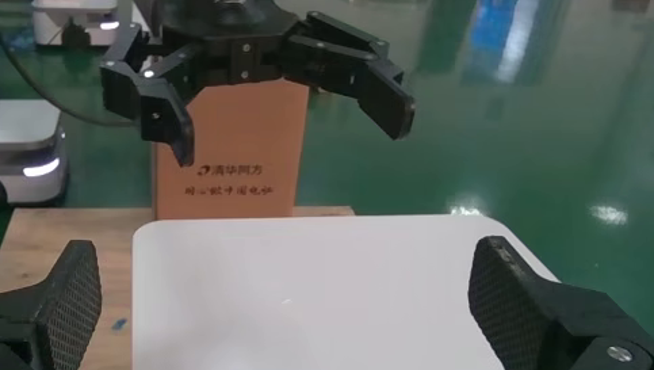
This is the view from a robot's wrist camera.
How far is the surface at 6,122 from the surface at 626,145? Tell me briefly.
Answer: ~9 feet
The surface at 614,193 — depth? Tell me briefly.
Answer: Estimated at 9 feet.
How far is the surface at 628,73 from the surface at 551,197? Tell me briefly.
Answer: About 6 feet, straight-line.
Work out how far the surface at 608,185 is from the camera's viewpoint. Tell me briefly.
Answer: 9 feet from the camera.
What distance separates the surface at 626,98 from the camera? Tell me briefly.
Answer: About 12 feet.
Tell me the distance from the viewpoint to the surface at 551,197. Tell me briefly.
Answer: It's 8 feet away.
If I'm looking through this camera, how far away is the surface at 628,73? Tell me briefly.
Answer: Its depth is about 13 feet.
